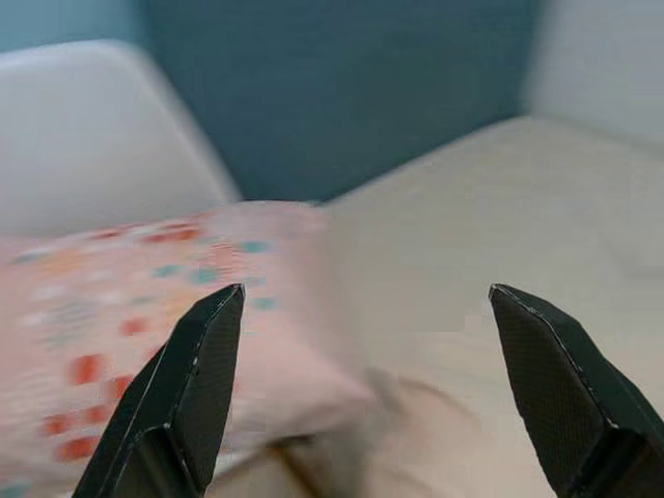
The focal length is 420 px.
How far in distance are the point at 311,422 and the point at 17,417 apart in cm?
28.5

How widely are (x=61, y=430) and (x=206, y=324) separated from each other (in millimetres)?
425

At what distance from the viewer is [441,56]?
0.848m

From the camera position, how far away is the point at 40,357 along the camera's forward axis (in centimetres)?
42.1

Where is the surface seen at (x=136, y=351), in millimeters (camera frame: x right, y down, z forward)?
(-200, 113, 430)

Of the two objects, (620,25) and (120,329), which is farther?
(620,25)

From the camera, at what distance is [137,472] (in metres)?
0.063

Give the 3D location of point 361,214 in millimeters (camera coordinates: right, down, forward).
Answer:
(57, -53, 823)

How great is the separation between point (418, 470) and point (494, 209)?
0.556 metres

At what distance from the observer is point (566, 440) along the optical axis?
0.252 ft

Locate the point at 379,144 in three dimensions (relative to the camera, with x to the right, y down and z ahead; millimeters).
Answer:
(99, -202, 884)

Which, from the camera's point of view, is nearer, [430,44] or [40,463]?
[40,463]

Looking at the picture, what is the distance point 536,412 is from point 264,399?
0.392 m

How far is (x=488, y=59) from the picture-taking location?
36.15 inches

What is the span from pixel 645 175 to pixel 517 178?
239 millimetres

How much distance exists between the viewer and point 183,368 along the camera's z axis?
0.247 ft

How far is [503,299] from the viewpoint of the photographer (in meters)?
0.106

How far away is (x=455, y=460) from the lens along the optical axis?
1.141 feet

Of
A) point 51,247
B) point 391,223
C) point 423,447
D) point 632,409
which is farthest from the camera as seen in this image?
point 391,223

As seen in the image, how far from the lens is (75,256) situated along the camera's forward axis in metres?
0.513

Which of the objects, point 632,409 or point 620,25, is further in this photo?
point 620,25

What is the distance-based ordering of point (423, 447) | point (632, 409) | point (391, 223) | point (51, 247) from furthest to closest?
1. point (391, 223)
2. point (51, 247)
3. point (423, 447)
4. point (632, 409)

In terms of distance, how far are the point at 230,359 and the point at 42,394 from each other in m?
0.415
